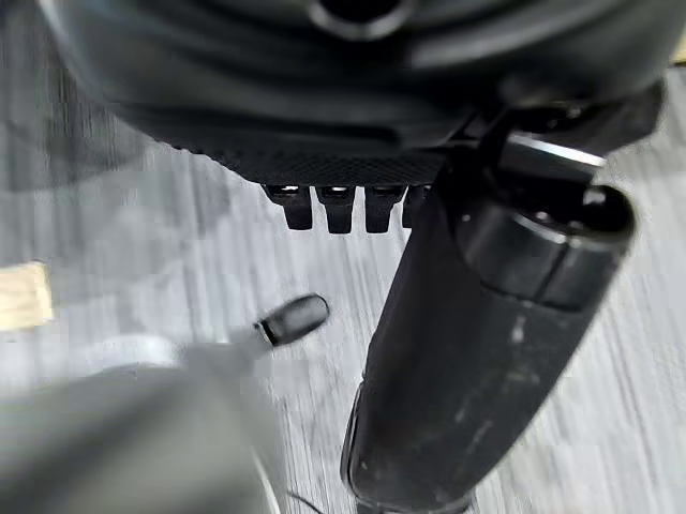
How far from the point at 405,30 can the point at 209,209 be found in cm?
70.6

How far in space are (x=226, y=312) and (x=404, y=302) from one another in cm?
63.5

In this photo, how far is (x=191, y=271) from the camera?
649 mm

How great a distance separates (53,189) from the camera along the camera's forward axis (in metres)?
0.669

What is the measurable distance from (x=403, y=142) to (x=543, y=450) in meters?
0.784

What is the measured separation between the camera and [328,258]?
0.665m

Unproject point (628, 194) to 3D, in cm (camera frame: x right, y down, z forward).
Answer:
(57.5, -15.8, 68.9)

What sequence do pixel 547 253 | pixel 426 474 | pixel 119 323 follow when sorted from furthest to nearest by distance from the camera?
pixel 119 323 > pixel 426 474 > pixel 547 253

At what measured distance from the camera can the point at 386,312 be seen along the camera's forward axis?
3.07 inches

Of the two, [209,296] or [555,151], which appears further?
[209,296]

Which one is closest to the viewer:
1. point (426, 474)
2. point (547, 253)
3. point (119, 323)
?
point (547, 253)

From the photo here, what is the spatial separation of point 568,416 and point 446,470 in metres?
0.750

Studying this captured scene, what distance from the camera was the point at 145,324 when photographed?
0.631m

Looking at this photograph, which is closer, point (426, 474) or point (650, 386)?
point (426, 474)

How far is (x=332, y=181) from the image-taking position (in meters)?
0.088

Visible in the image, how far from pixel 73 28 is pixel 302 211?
12.2 cm

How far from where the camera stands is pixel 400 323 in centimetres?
6.5

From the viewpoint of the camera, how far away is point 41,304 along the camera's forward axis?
2.105 ft

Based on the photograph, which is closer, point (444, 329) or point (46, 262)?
point (444, 329)

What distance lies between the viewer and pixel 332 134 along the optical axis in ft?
0.190

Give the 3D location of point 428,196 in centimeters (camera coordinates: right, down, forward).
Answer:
(1.3, -1.4, 6.1)

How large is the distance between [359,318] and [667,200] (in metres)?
0.702

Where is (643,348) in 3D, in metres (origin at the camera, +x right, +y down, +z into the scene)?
(0.584, 0.163, 0.661)
